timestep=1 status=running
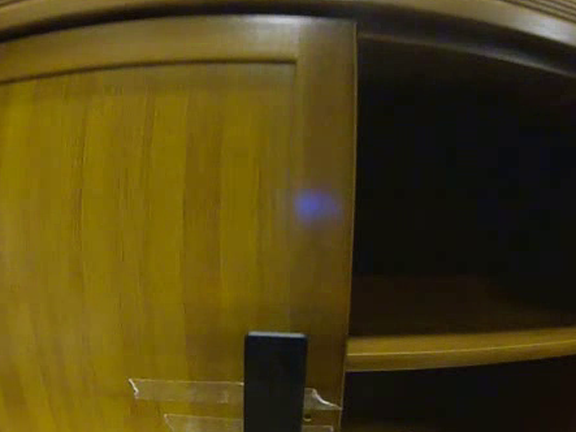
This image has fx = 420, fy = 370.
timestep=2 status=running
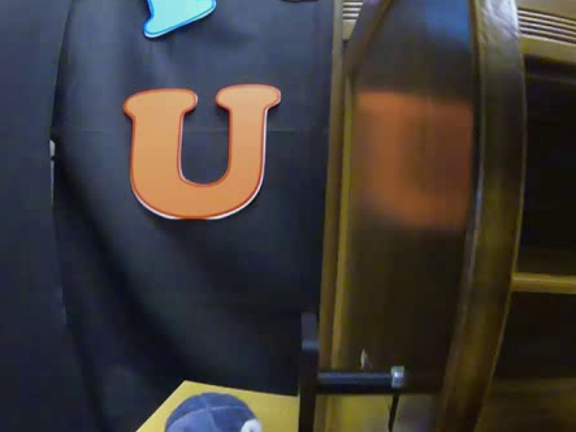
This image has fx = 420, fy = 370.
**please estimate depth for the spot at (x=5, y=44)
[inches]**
22.8 inches

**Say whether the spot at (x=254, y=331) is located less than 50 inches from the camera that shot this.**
yes

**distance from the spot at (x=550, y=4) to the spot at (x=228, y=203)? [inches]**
25.2 inches

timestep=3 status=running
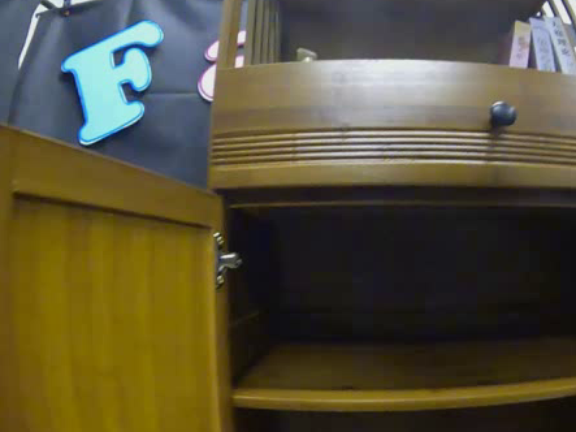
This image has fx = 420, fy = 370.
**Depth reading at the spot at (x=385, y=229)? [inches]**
28.9 inches

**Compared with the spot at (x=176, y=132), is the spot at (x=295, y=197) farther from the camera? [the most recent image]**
no

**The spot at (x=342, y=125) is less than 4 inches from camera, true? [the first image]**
no

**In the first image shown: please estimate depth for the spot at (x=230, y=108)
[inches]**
8.0 inches

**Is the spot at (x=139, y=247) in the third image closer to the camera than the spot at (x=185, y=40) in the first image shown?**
no

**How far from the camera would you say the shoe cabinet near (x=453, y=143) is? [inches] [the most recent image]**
13.8 inches

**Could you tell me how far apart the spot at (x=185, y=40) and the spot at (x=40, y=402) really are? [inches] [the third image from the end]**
10.0 inches

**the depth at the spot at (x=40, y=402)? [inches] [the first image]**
8.0 inches

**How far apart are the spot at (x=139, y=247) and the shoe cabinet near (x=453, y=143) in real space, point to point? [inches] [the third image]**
11.0 inches

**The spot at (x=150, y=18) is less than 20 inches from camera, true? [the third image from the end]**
yes

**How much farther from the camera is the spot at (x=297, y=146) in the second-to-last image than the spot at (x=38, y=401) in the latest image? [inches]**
23.9 inches

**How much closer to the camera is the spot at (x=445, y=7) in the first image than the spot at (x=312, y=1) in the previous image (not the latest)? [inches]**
22.3 inches

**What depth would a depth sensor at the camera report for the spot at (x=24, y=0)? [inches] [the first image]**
7.2 inches

